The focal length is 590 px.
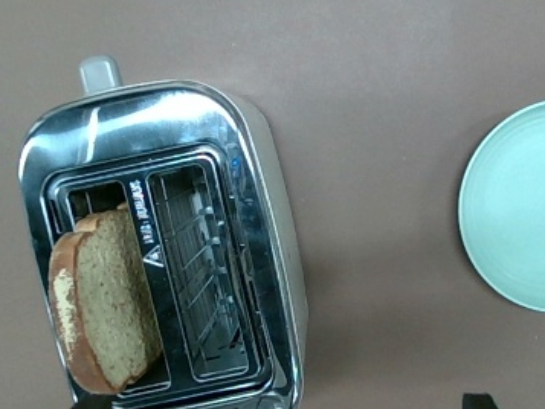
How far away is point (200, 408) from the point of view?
39.7cm

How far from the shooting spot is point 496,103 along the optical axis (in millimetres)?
530

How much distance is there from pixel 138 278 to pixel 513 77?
1.223 feet

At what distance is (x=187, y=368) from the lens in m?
0.40

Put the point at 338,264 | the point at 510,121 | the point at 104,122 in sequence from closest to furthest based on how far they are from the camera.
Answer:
the point at 104,122 < the point at 510,121 < the point at 338,264

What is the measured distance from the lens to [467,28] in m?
0.52

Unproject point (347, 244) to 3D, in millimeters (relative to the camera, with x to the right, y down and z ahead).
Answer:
(72, 38, 560)

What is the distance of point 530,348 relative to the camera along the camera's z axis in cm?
56.0

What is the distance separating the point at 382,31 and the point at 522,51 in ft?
0.43

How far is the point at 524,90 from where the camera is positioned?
526mm

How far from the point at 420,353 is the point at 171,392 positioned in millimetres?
272

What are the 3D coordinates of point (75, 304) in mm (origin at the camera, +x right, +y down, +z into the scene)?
(-110, 56, 345)

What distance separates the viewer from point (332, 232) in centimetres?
56.0

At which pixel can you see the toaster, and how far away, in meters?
[269,270], 0.384 meters

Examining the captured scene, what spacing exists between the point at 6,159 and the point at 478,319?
47.2 cm

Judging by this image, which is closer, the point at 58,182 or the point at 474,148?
the point at 58,182

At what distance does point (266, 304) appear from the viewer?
38.7cm

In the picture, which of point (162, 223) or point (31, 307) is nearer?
point (162, 223)
